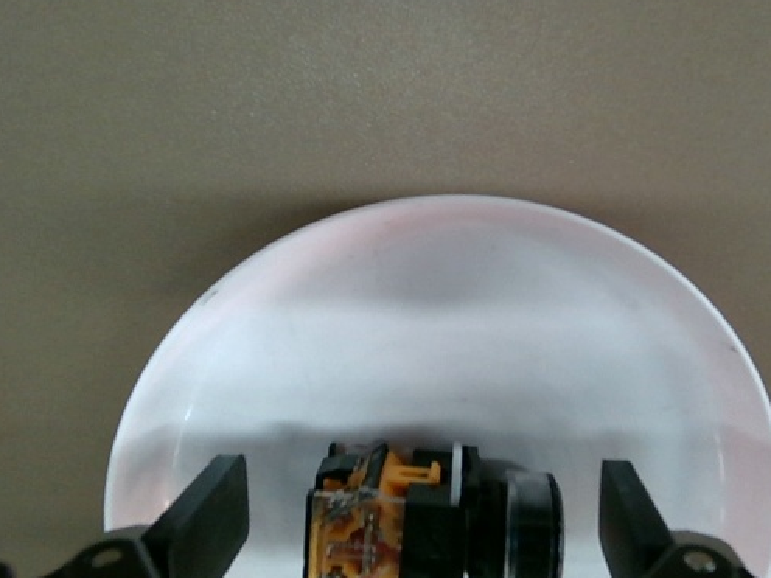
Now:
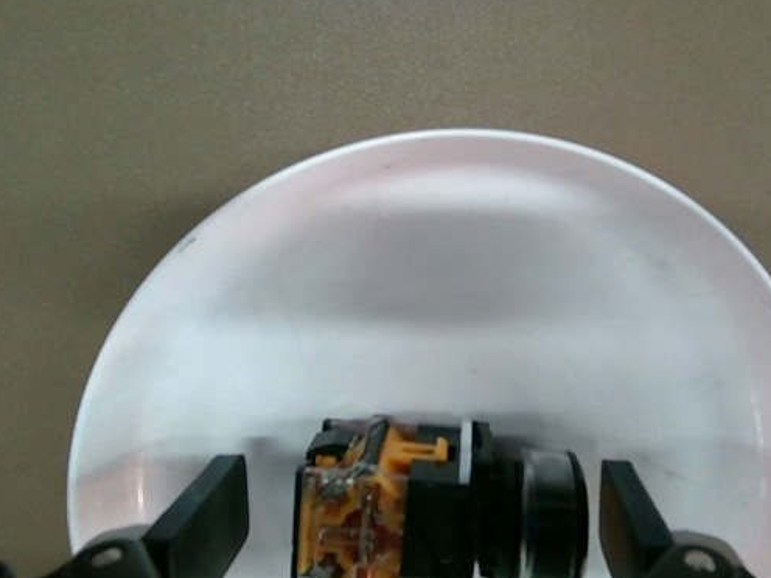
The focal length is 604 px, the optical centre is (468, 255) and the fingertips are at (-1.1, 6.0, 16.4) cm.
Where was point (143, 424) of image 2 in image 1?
[176, 424]
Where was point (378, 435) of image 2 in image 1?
[379, 459]
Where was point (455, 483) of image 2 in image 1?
[447, 505]
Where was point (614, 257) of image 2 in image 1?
[592, 298]
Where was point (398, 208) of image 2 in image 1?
[396, 258]
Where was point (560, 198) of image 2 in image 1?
[543, 248]
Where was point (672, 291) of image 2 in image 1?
[642, 328]
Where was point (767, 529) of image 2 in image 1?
[727, 514]
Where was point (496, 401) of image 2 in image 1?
[484, 426]
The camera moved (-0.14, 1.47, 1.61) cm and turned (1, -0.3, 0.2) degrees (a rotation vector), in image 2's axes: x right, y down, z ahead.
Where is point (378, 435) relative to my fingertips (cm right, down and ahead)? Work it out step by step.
Same point in image 1: (379, 459)
Lens distortion: small
Without the rotation = (379, 459) rotated by (-1, 0.3, -0.2) degrees = (382, 471)
Disparity in y = 471 - 435 = 36 px
Pixels from centre = 471 - 255 = 216 px
Depth = (focal length * move down - pixels from centre * move ahead) / disparity = (604 * 1.47 - 216 * 1.61) / 36 = (887.88 - 347.76) / 36 = 540.12 / 36 = 15.0 cm
Right of the camera = (x - centre x) * depth / focal length = (378 - 468) * 15.0 / 604 = -2.2 cm
Down from the camera = (y - centre y) * depth / focal length = (435 - 255) * 15.0 / 604 = 4.5 cm
Offset = (right, down, depth) - fingertips = (-2.2, 4.5, 15.0) - (-1.1, 6.0, 16.4) = (-1.1, -1.5, -1.4) cm
Between the fingers? maybe
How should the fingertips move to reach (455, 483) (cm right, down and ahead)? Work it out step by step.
Same point in image 1: (447, 505)
Lens distortion: small
Without the rotation = (447, 505) rotated by (-1, 0.3, -0.2) degrees = (451, 517)
Disparity in y = 517 - 483 = 34 px
Pixels from centre = 517 - 255 = 262 px
Depth = (focal length * move down - pixels from centre * move ahead) / disparity = (604 * 1.47 - 262 * 1.61) / 34 = (887.88 - 421.82) / 34 = 466.06 / 34 = 13.7 cm
Right of the camera = (x - centre x) * depth / focal length = (455 - 468) * 13.7 / 604 = -0.3 cm
Down from the camera = (y - centre y) * depth / focal length = (483 - 255) * 13.7 / 604 = 5.2 cm
Offset = (right, down, depth) - fingertips = (-0.3, 5.2, 13.7) - (-1.1, 6.0, 16.4) = (0.8, -0.8, -2.7) cm
Between the fingers? maybe
